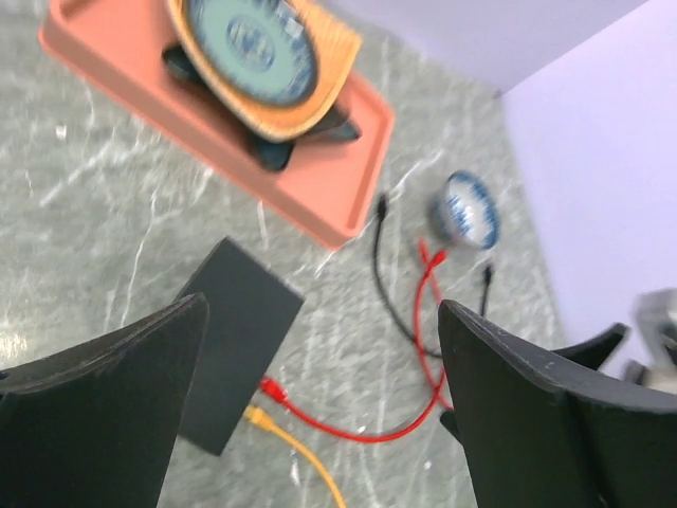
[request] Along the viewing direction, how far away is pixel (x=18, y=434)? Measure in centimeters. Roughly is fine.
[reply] Looks like 6 centimeters.
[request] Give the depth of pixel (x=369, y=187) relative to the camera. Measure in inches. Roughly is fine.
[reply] It's about 20 inches away.
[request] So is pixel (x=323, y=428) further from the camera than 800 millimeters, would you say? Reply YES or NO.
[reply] NO.
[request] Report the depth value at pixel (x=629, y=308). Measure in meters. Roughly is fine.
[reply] The camera is 0.72 meters from pixel (x=629, y=308).
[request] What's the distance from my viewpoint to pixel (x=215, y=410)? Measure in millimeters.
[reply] 332 millimeters.
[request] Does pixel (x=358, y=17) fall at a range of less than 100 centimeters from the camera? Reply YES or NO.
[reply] YES.
